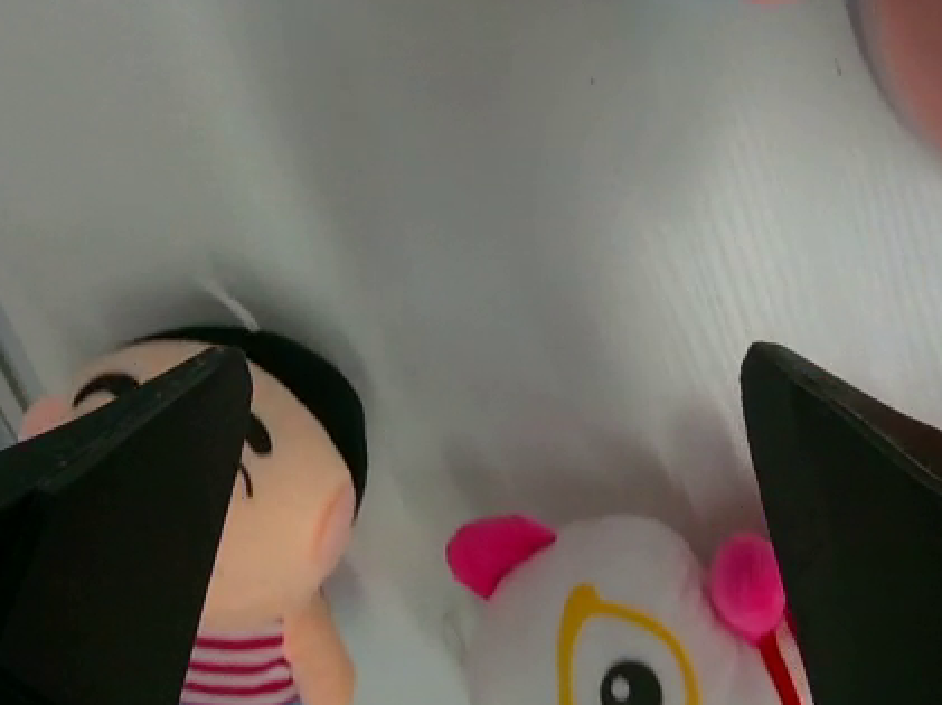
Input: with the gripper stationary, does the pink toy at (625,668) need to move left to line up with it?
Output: Yes
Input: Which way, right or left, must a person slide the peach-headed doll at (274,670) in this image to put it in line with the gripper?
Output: Right
